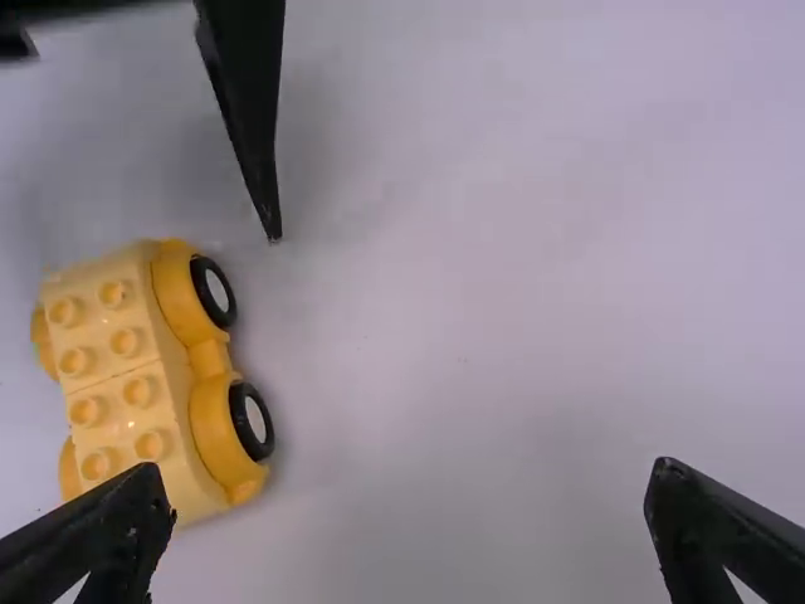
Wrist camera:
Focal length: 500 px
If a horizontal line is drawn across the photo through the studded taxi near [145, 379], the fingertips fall below it.
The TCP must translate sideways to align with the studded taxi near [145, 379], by 77 mm left.
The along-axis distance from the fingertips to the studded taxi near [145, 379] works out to 50 mm.
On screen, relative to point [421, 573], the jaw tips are higher.
